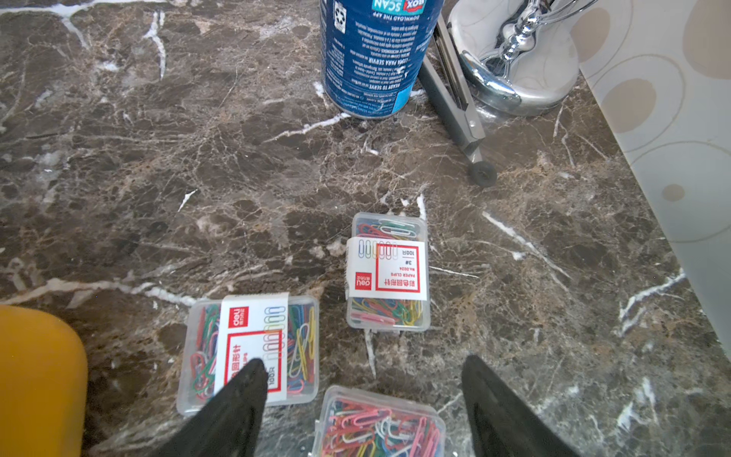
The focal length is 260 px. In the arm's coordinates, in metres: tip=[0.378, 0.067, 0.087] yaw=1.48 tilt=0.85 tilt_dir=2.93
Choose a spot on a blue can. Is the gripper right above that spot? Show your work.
Blue can: at (374, 34)
Going straight down, the gripper lands at: (350, 357)
Gap right in the image ≈ 0.003 m
Gap up in the image ≈ 0.174 m
Image right, in the arm's axes = (cos(yaw), sin(yaw)) = (cos(1.48), sin(1.48)) = (0.091, 0.996)
Image up, in the arm's axes = (-sin(yaw), cos(yaw)) = (-0.996, 0.091)
Move = gap right × image right + gap up × image up = 0.003 × (0.091, 0.996) + 0.174 × (-0.996, 0.091) = (-0.173, 0.019) m
New position = tip + move = (0.378, 0.067) + (-0.173, 0.019) = (0.205, 0.086) m
Distance to move = √((-0.173)² + 0.019²) = 0.174 m
Lined up (within 0.02 m)? 0.174 ≥ 0.02, so no
